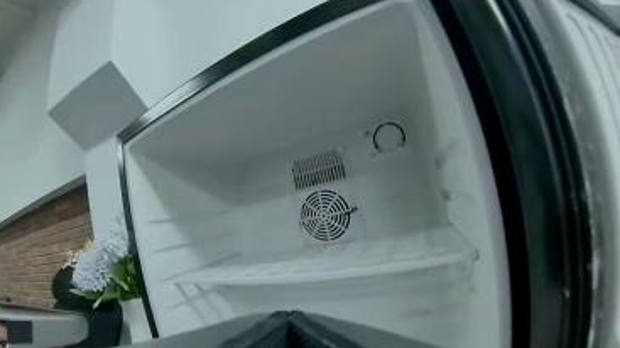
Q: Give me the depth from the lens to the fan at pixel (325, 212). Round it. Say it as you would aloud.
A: thirty-nine centimetres
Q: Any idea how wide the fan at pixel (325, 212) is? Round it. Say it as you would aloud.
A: eight centimetres
